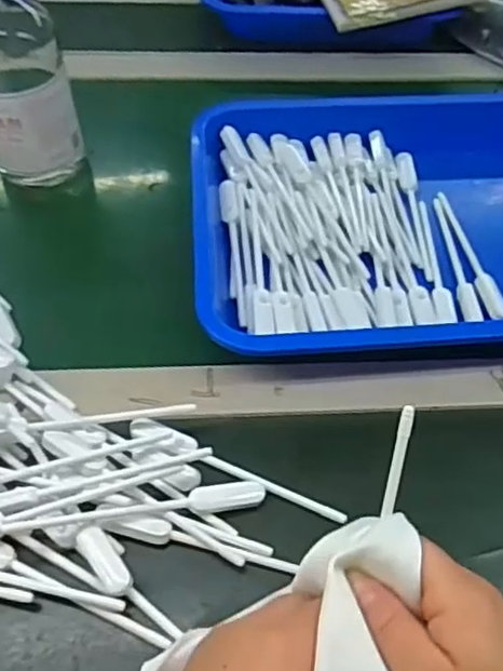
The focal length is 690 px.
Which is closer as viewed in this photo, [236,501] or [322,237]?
[236,501]

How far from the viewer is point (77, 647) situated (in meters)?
0.364

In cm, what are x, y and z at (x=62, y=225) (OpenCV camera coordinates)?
(-17.0, -9.9, 63.3)

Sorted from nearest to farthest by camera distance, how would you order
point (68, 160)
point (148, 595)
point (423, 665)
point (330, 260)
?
point (423, 665)
point (148, 595)
point (330, 260)
point (68, 160)

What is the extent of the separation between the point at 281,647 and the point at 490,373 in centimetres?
26.3

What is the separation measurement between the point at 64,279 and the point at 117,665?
0.376 m

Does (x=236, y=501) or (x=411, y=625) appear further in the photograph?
(x=236, y=501)

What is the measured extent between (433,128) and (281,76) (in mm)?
169

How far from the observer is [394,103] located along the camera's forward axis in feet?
2.215

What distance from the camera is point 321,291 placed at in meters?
0.495

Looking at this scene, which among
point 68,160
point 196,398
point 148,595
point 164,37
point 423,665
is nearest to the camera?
point 423,665

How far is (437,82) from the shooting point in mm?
706

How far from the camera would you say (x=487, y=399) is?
45.4 cm

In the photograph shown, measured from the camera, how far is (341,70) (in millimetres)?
728

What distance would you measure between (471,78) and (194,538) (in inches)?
22.04

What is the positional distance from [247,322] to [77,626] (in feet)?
0.710

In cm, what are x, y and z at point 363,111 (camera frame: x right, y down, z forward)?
(11.2, -22.3, 68.1)

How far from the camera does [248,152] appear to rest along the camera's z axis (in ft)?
1.891

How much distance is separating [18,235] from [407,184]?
33.6cm

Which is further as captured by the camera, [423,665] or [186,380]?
[186,380]

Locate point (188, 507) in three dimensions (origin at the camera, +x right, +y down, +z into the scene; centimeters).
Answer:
(-3.6, 9.8, 39.6)

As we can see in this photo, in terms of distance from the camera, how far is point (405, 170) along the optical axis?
587 mm

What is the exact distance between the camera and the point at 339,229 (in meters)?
0.527
